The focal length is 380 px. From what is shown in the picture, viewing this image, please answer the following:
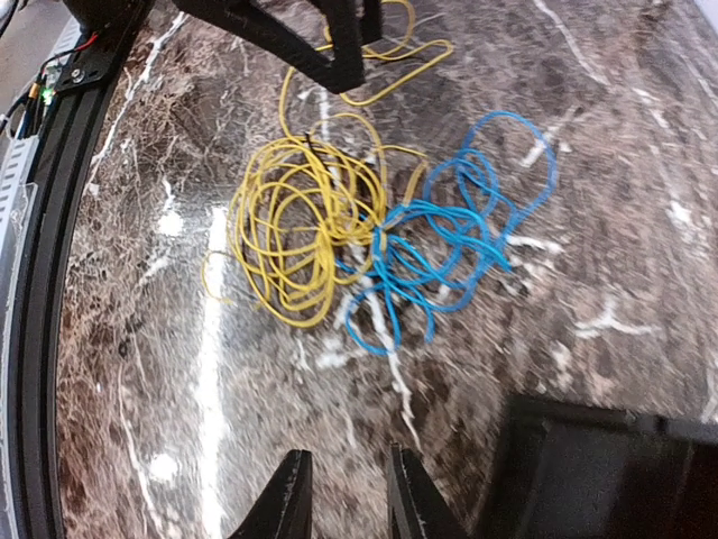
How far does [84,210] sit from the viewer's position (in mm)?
238

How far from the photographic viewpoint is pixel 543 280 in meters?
0.211

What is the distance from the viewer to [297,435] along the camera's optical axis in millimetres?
196

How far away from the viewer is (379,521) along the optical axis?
0.181m

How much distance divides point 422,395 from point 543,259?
109 mm

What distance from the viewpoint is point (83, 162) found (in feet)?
0.819

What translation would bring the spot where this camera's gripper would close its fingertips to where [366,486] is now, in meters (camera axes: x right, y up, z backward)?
(0.009, -0.066, -0.093)

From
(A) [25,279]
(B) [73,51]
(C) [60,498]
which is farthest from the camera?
(B) [73,51]

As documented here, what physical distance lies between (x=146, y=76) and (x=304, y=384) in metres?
0.278

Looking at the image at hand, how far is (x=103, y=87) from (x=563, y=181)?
382 mm

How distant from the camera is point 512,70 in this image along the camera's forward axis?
0.828 feet

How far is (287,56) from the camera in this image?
134 mm

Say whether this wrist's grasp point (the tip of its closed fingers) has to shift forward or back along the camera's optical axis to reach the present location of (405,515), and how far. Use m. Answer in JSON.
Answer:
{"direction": "back", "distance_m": 0.025}

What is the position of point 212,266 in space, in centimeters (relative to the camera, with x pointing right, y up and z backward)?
(-8.2, 0.2, -22.2)

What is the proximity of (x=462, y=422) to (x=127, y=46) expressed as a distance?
0.413 m

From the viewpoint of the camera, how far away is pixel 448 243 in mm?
219

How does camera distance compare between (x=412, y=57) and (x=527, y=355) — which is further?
(x=412, y=57)

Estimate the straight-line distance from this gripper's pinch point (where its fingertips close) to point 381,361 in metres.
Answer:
0.112

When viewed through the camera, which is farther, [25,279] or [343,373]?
[25,279]

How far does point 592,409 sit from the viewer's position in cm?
13.2

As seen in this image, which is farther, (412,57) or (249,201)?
(412,57)

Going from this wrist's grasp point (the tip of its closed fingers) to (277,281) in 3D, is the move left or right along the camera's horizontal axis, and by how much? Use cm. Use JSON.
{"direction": "left", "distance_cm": 4.1}

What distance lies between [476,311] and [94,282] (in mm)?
246

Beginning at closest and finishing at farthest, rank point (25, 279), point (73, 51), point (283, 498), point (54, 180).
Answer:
1. point (283, 498)
2. point (25, 279)
3. point (54, 180)
4. point (73, 51)

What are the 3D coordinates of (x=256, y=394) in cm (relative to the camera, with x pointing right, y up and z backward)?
(-5.1, -6.9, -20.2)

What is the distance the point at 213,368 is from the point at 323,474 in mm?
86

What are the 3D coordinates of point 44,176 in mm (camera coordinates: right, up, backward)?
(-258, 79, -249)
